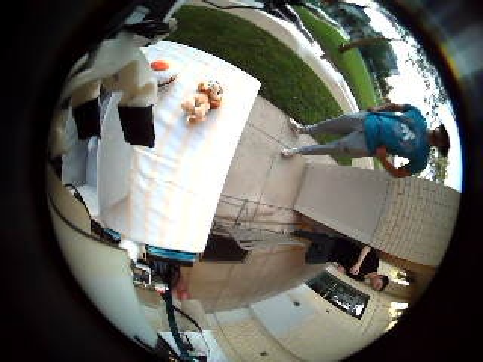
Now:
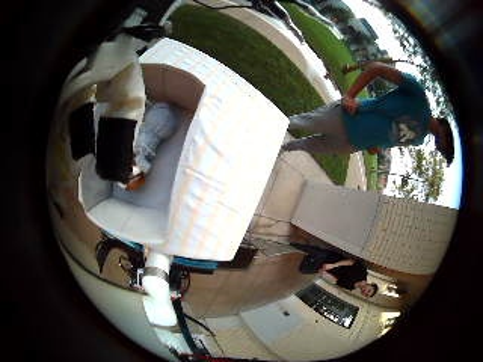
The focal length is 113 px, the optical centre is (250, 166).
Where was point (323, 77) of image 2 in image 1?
[319, 57]
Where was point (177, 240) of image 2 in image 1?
[139, 227]
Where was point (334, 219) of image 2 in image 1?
[340, 204]
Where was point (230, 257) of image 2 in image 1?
[199, 249]
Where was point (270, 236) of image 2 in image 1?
[272, 224]
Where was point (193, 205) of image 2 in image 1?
[145, 187]
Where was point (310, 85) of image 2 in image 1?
[304, 65]
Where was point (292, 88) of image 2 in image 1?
[282, 65]
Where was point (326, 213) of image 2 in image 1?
[331, 197]
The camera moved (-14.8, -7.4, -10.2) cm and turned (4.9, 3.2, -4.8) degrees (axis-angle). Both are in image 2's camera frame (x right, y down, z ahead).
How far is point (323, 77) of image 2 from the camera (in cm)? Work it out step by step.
In image 1: (319, 57)
Lens distortion: too large to triangulate
Depth by eye: about 210.1 cm
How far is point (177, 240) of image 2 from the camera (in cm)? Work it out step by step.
In image 1: (139, 227)
Lens distortion: too large to triangulate
Depth by eye: about 30.4 cm
